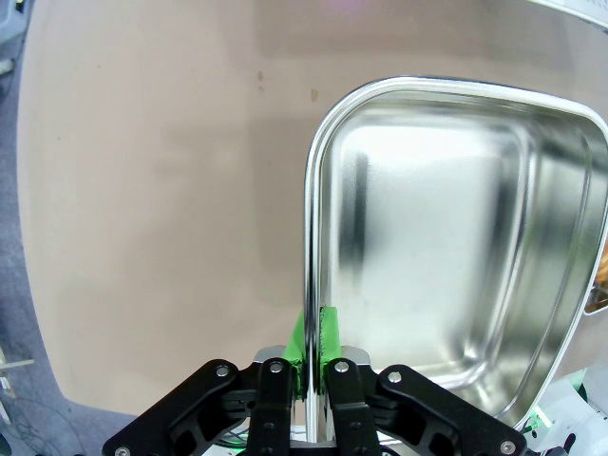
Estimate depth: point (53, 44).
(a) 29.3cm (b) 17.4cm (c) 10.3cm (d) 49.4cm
(a)
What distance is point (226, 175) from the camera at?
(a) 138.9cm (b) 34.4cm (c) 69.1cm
(b)
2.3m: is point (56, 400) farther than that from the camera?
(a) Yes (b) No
(b)
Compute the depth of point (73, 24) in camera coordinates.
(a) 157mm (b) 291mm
(b)
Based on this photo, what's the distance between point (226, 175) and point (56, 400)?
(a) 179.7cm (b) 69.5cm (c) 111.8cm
(a)
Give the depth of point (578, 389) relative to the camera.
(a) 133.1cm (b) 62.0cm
(b)
